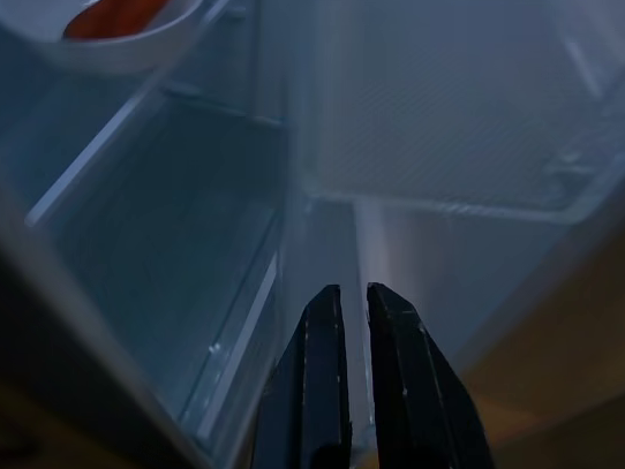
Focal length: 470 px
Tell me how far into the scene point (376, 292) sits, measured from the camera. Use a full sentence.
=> The range from the camera to point (376, 292) is 3.9 inches.
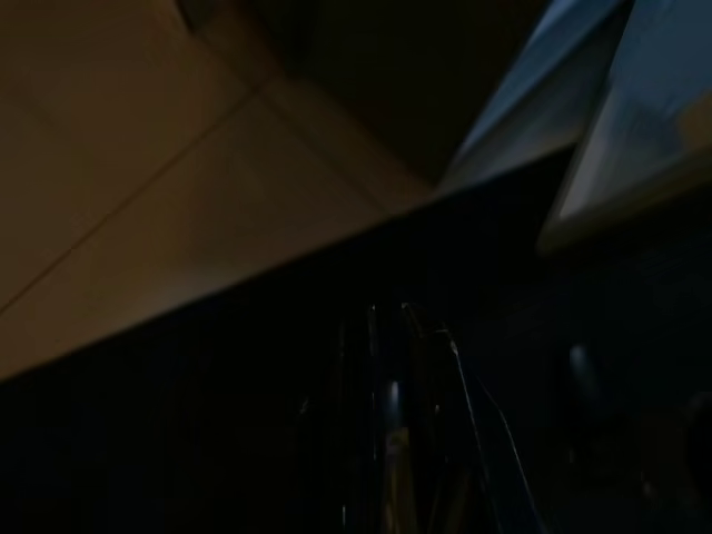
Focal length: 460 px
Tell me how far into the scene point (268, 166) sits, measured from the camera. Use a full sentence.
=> The range from the camera to point (268, 166) is 30.7 inches.
